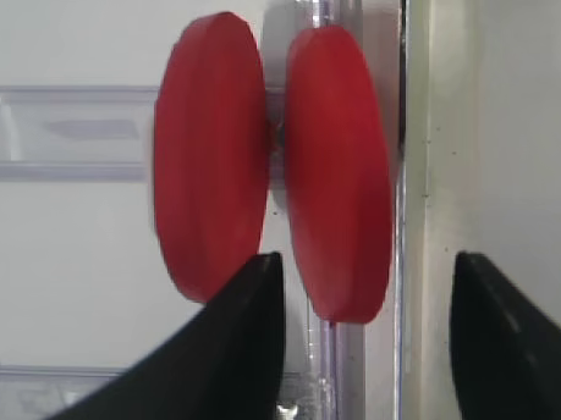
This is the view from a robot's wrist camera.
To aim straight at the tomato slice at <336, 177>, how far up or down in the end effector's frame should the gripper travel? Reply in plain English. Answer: Move 1.0 cm up.
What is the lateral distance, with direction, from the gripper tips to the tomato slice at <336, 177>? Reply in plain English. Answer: Something like 0.7 cm left.
